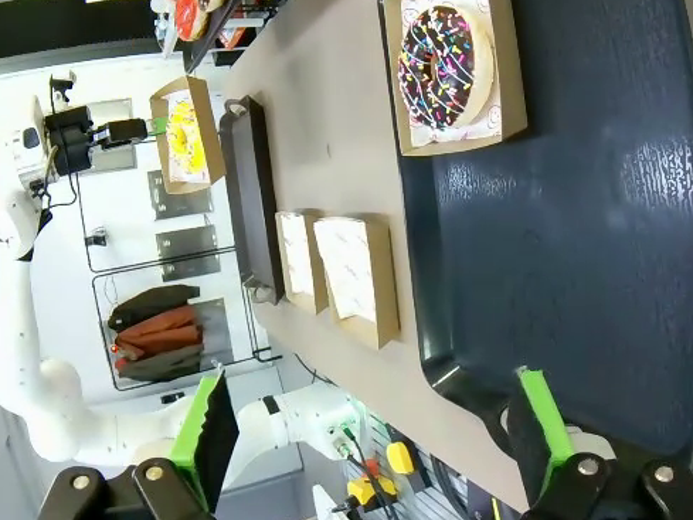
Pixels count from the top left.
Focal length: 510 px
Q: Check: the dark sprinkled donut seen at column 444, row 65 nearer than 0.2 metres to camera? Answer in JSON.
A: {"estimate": false}
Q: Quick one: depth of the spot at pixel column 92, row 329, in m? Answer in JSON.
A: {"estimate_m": 4.028}
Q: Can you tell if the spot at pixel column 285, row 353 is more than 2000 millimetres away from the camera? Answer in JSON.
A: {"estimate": true}
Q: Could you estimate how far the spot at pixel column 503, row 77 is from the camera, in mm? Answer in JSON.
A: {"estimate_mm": 310}
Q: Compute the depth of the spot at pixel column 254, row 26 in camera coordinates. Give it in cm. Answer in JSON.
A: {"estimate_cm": 317.5}
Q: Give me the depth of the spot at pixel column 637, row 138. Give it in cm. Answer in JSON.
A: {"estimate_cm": 25.8}
